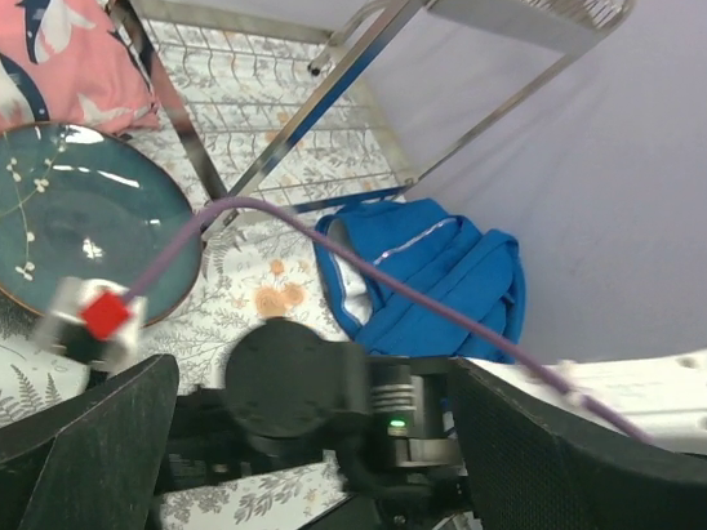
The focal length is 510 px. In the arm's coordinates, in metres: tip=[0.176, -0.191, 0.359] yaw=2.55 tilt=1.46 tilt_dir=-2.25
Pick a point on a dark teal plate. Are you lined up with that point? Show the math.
Dark teal plate: at (58, 200)
Spot straight below the gripper: (30, 514)
Offset right in the picture ≈ -0.056 m (as if seen from straight overhead; perspective puts the point's pixel right of the landing spot)
Offset up in the picture ≈ 0.264 m
Picture right, in the arm's axes = (cos(yaw), sin(yaw)) = (cos(2.55), sin(2.55)) = (-0.830, 0.558)
Picture up, in the arm's axes = (-sin(yaw), cos(yaw)) = (-0.558, -0.830)
Move = offset right * picture right + offset up * picture up = -0.056 * (-0.830, 0.558) + 0.264 * (-0.558, -0.830) = (-0.101, -0.250) m
Target = tip + move = (0.176, -0.191) + (-0.101, -0.250) = (0.075, -0.441) m
Distance to move = sqrt((-0.101)^2 + (-0.250)^2) = 0.270 m
Lined up (within 0.02 m)? 0.270 >= 0.02, so no
